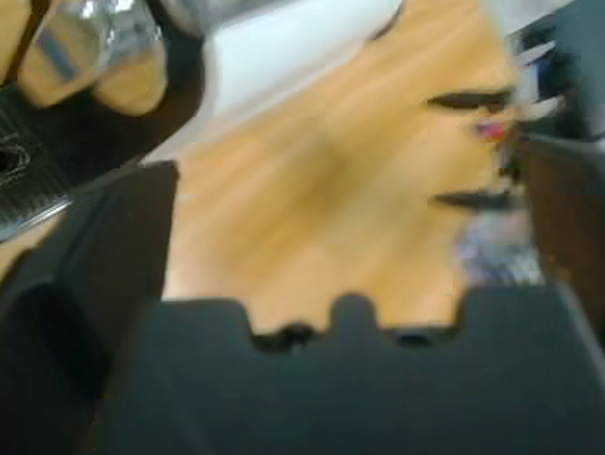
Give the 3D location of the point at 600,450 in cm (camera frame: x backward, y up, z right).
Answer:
(-4.2, -2.0, 2.7)

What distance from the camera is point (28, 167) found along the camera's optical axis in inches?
11.92

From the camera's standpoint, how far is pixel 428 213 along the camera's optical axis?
64.2 cm

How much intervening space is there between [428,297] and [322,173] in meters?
0.220

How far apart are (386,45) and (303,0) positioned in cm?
47.7

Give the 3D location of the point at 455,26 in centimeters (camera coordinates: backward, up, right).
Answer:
(-83.1, 36.7, 27.9)

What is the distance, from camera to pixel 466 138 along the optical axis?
767 millimetres

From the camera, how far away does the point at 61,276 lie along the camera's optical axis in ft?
0.250

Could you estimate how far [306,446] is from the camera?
0.150 ft

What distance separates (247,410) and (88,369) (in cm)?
4.7

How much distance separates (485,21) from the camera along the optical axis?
93.9 centimetres

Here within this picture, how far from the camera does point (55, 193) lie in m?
0.311

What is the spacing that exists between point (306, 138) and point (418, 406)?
47.6 cm

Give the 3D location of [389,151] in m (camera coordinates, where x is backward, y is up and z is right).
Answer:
(-0.613, 0.100, 0.115)

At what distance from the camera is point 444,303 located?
625 millimetres

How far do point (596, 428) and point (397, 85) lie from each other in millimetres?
663

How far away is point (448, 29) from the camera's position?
81.1cm

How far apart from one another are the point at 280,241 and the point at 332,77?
0.226 meters
